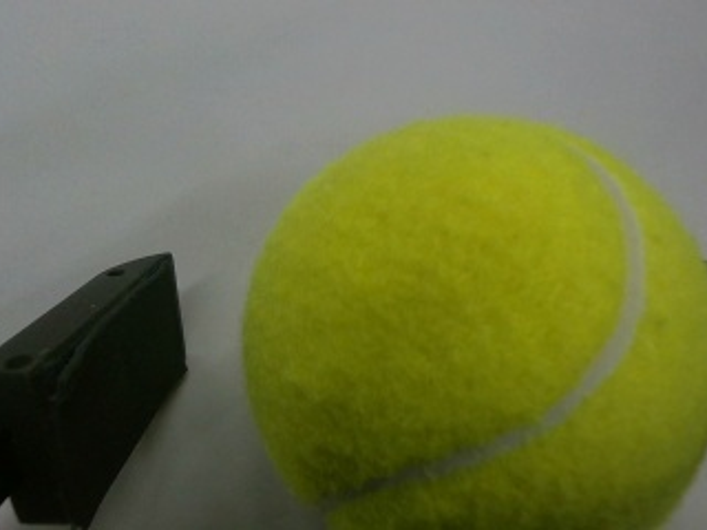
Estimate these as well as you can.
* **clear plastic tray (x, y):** not visible
* **range to the tennis ball at (487, 332):** 45 millimeters
